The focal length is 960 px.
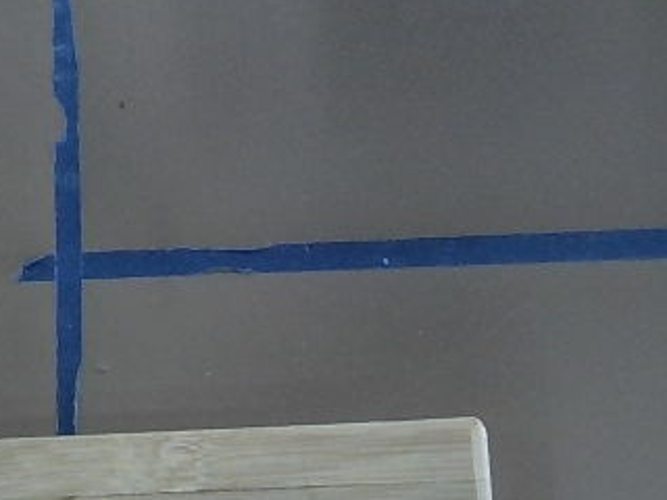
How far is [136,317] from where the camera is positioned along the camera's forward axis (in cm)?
33.8

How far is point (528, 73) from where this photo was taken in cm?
32.9

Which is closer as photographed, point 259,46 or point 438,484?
point 438,484

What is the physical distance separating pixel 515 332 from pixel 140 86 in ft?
0.515

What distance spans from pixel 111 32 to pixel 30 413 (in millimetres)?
141

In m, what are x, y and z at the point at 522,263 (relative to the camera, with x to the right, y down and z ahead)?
(0.062, 0.005, 0.324)

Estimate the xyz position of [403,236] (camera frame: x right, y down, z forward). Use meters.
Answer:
(0.024, -0.005, 0.329)

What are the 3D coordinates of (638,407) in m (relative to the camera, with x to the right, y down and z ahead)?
(0.098, 0.051, 0.317)

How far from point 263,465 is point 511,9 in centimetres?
17.3

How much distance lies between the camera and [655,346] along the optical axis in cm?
31.8

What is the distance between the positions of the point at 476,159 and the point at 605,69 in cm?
5.1

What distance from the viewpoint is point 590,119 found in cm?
32.5

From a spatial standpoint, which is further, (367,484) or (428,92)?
(428,92)

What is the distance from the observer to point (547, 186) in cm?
32.5

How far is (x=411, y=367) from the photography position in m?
0.326

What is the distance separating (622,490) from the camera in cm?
31.5

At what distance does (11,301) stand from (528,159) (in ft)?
0.620

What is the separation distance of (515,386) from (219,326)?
0.102 metres

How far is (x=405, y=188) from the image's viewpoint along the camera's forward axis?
1.084 feet

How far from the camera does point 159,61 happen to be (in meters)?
0.344
